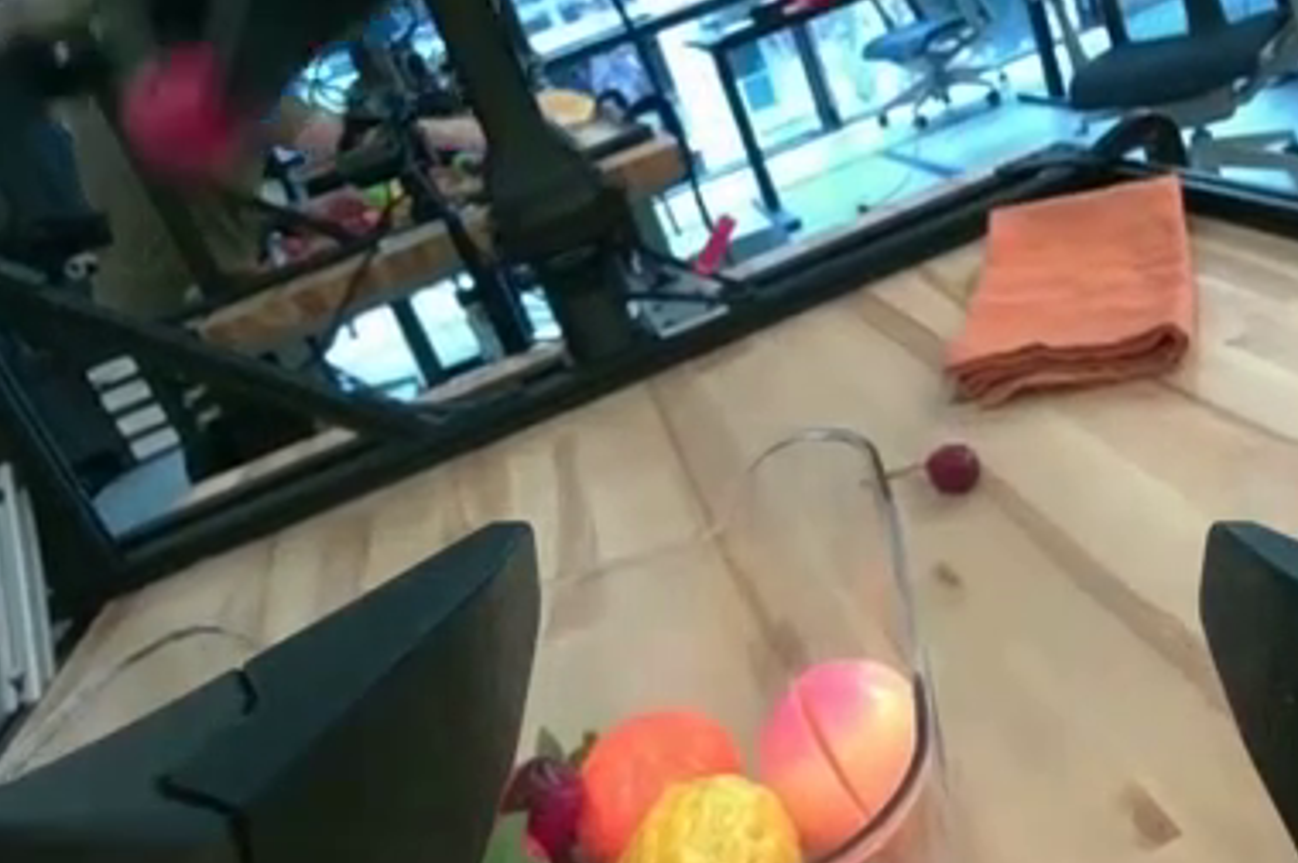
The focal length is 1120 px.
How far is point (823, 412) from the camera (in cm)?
60.9
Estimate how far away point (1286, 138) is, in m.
3.503
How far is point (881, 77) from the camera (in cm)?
402.1
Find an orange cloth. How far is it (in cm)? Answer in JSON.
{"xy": [1083, 285], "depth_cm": 62.1}
